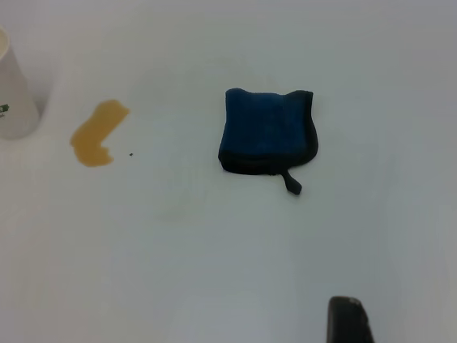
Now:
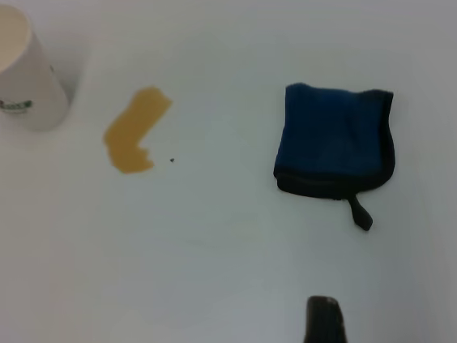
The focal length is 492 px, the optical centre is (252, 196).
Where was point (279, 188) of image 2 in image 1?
[224, 169]
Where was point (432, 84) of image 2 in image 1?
[345, 86]
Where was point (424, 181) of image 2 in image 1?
[342, 156]
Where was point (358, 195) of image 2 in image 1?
[289, 170]
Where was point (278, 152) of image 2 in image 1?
[221, 141]
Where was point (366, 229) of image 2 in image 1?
[297, 194]
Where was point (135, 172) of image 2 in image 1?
[99, 165]
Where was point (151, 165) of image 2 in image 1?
[112, 159]
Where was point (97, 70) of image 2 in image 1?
[64, 90]
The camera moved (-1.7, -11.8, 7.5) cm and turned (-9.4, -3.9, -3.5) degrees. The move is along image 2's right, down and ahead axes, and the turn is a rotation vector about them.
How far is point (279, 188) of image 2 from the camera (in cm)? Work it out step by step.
Same point in image 1: (224, 169)
Lens distortion: small
Corrected for the turn = (224, 169) rotated by (9.4, 3.9, 3.5) degrees = (262, 86)
Disparity in y = 86 − 188 = -102 px
Pixels from centre = 86 − 196 = -110 px
Depth = (focal length × move down − pixels from centre × move ahead) ÷ disparity = (492 × (-11.8) − (-110) × 7.5) ÷ (-102) = (-5805.6 − (-825)) ÷ (-102) = -4980.6 ÷ (-102) = 48.8 cm
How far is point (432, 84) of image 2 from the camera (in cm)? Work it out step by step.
Same point in image 1: (345, 86)
Lens distortion: small
Corrected for the turn = (345, 86) rotated by (9.4, 3.9, 3.5) degrees = (396, 2)
Disparity in y = 2 − 84 = -82 px
Pixels from centre = 2 − 196 = -194 px
Depth = (focal length × move down − pixels from centre × move ahead) ÷ disparity = (492 × (-11.8) − (-194) × 7.5) ÷ (-82) = (-5805.6 − (-1455)) ÷ (-82) = -4350.6 ÷ (-82) = 53.1 cm
